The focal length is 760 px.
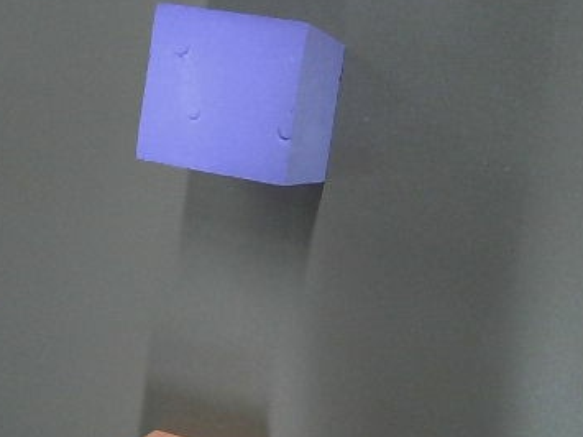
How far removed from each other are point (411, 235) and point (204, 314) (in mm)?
105

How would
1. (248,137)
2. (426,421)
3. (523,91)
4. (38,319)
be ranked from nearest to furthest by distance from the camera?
(248,137)
(523,91)
(426,421)
(38,319)

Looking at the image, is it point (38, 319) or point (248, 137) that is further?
point (38, 319)

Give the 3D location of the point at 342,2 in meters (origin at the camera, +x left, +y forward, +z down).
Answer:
(-0.022, 0.326, -0.093)

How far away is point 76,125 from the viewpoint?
0.369 metres

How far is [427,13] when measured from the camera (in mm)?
316

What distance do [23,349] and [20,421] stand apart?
0.124 ft

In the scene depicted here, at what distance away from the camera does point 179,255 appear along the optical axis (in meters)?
0.358

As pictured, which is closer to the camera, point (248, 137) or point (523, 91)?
point (248, 137)

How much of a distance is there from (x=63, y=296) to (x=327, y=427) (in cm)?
14.5

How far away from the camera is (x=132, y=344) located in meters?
0.369

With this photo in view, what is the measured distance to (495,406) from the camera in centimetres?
32.1

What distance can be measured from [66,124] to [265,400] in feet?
0.534

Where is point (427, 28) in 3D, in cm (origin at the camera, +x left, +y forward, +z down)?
(-5.7, 31.6, -8.0)

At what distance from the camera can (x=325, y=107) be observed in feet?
1.028

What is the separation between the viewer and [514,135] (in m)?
0.309

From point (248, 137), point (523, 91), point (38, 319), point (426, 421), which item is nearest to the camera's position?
point (248, 137)

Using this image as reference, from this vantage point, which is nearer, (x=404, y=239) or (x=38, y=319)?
(x=404, y=239)

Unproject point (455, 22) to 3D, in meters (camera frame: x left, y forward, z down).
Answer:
(-0.068, 0.313, -0.082)

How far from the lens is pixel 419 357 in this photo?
1.078 feet

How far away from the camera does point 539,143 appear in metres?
0.307

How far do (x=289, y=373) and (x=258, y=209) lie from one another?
0.250 ft

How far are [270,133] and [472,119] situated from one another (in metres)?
0.092
